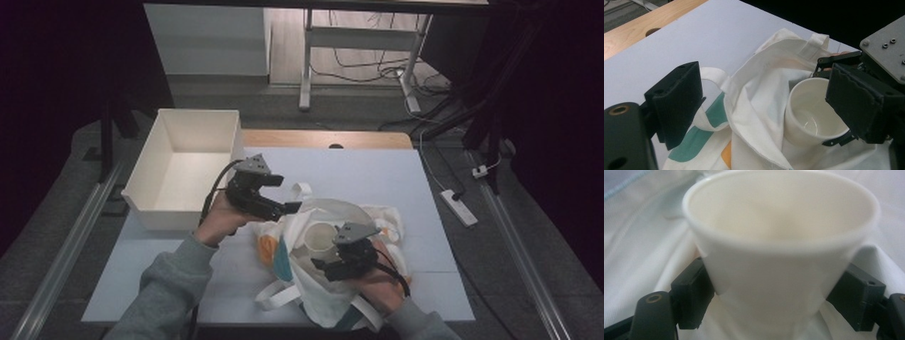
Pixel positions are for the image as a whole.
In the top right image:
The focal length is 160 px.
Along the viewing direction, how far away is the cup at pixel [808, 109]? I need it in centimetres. about 25.3 cm
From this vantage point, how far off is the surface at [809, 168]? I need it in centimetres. about 21.3 cm
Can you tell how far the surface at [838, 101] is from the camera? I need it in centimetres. about 9.0 cm
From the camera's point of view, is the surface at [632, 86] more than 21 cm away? yep
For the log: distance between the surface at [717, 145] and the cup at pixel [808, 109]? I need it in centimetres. about 14.5 cm
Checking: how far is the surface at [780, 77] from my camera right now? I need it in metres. about 0.287 m
